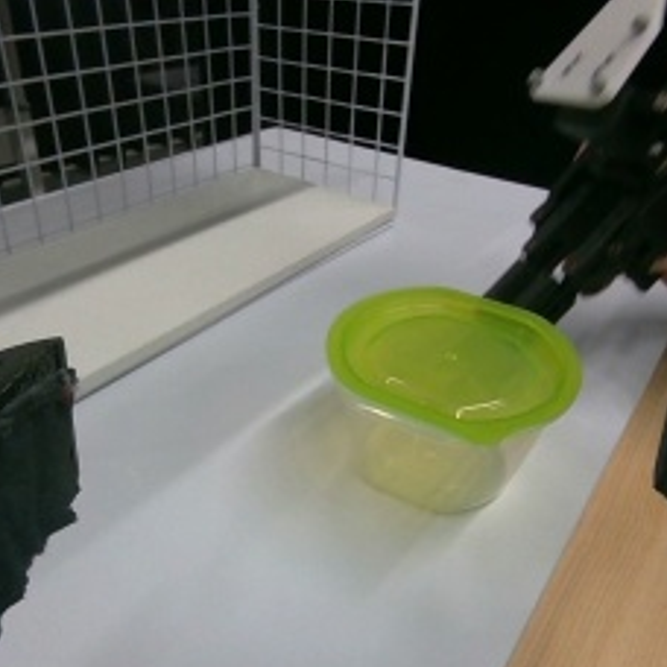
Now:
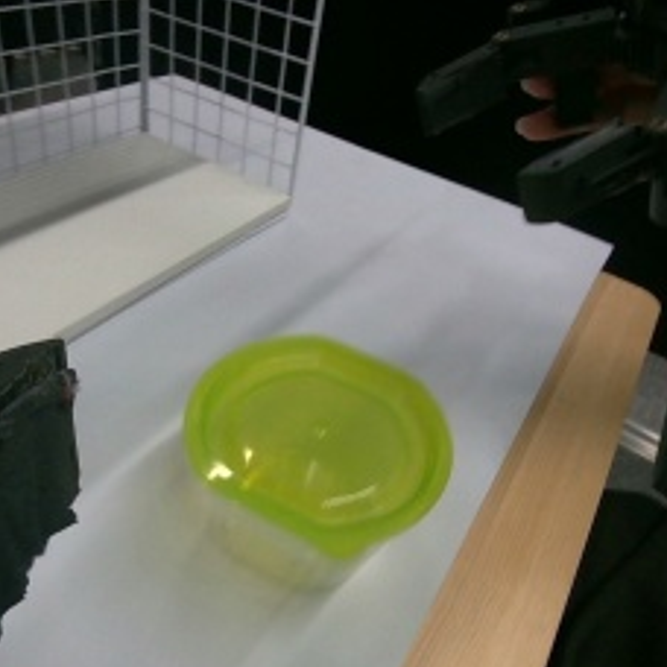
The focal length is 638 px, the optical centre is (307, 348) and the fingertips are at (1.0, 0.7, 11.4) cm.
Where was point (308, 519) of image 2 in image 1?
[451, 415]
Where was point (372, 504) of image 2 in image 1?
[507, 408]
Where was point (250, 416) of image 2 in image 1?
[385, 351]
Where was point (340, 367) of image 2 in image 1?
[460, 310]
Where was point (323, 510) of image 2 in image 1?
[463, 412]
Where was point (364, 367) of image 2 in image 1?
[481, 307]
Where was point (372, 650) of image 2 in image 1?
[519, 564]
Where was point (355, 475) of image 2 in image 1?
[489, 388]
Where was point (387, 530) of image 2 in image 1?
[527, 422]
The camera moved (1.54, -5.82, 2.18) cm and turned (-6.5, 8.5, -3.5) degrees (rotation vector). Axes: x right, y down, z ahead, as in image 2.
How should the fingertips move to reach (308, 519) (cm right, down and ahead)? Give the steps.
Match in image 1: (451, 415)
Lens distortion: small
Without the rotation = (451, 415) rotated by (6.5, -8.5, 3.5) degrees = (351, 347)
Shift in y = 347 - 519 = -172 px
Pixels from centre = 347 - 348 = -1 px
Depth = (focal length * move down - pixels from centre * move ahead) / shift = (638 * (-5.82) - (-1) * 2.18) / (-172) = (-3713.16 - (-2.18)) / (-172) = -3710.98 / (-172) = 21.6 cm
Right of the camera = (x - centre x) * depth / focal length = (308 - 307) * 21.6 / 638 = 0.0 cm
Down from the camera = (y - centre y) * depth / focal length = (519 - 348) * 21.6 / 638 = 5.8 cm
From the fingertips = (right, down, depth) - fingertips = (0.0, 5.8, 21.6) - (1.0, 0.7, 11.4) = (-1.0, 5.1, 10.2) cm
Is that point where the fingertips would close? no
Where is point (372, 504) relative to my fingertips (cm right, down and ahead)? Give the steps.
Match in image 1: (507, 408)
Lens distortion: small
Without the rotation = (507, 408) rotated by (6.5, -8.5, 3.5) degrees = (405, 343)
Shift in y = 343 - 504 = -161 px
Pixels from centre = 343 - 348 = -5 px
Depth = (focal length * move down - pixels from centre * move ahead) / shift = (638 * (-5.82) - (-5) * 2.18) / (-161) = (-3713.16 - (-10.9)) / (-161) = -3702.26 / (-161) = 23.0 cm
Right of the camera = (x - centre x) * depth / focal length = (372 - 307) * 23.0 / 638 = 2.3 cm
Down from the camera = (y - centre y) * depth / focal length = (504 - 348) * 23.0 / 638 = 5.6 cm
From the fingertips = (right, down, depth) - fingertips = (2.3, 5.6, 23.0) - (1.0, 0.7, 11.4) = (1.3, 4.9, 11.6) cm
Is that point where the fingertips would close? no
